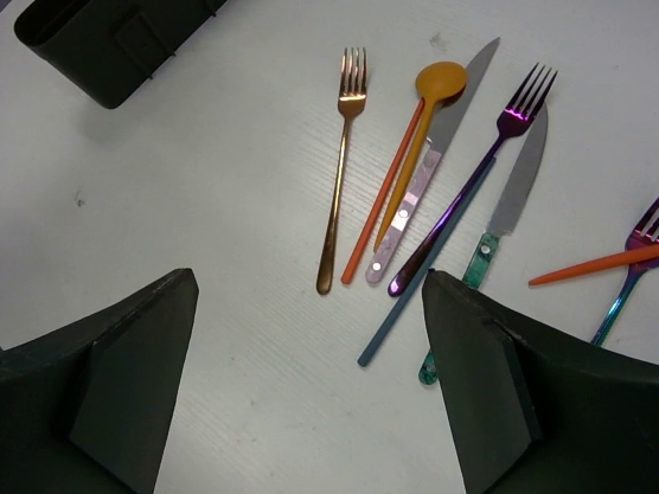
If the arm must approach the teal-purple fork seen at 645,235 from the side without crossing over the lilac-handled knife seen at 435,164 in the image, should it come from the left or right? Right
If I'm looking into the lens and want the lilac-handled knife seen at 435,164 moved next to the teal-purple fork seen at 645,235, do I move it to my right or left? Left
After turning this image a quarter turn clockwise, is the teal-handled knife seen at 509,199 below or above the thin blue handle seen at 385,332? Below
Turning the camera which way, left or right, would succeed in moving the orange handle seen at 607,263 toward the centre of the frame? Right
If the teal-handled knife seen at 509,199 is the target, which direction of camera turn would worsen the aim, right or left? Left
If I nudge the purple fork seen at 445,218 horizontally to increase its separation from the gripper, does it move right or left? Right
